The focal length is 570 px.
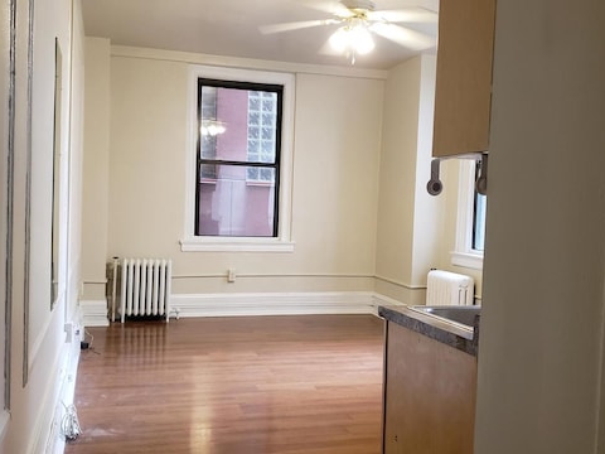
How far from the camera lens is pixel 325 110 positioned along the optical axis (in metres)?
6.55

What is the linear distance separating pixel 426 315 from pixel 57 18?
205 centimetres

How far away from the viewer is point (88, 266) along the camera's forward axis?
5571 mm

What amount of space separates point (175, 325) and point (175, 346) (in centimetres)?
81

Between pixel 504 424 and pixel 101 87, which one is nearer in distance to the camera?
pixel 504 424

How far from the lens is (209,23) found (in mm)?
4991

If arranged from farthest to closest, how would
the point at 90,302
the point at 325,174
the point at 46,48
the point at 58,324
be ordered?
the point at 325,174 > the point at 90,302 > the point at 58,324 > the point at 46,48

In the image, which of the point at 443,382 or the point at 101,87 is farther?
the point at 101,87

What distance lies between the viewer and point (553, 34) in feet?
3.42

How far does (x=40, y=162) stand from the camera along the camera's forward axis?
1967 millimetres

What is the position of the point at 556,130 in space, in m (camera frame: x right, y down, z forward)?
(0.46, -0.17, 1.03)

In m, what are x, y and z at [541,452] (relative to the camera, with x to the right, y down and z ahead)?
(0.44, 0.42, 1.05)

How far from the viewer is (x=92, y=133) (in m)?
5.63

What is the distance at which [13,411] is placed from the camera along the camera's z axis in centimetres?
143

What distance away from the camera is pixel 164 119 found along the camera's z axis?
6000 mm

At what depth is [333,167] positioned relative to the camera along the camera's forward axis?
21.8ft

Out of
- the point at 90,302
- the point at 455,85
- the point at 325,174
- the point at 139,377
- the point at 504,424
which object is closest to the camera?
the point at 504,424

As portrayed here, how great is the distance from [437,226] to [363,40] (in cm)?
232

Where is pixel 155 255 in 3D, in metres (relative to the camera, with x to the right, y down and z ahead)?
(-1.57, 0.30, 6.06)

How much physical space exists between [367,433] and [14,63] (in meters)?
2.62

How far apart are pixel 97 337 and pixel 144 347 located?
58cm

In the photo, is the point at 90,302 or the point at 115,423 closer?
the point at 115,423

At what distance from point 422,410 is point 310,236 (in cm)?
470
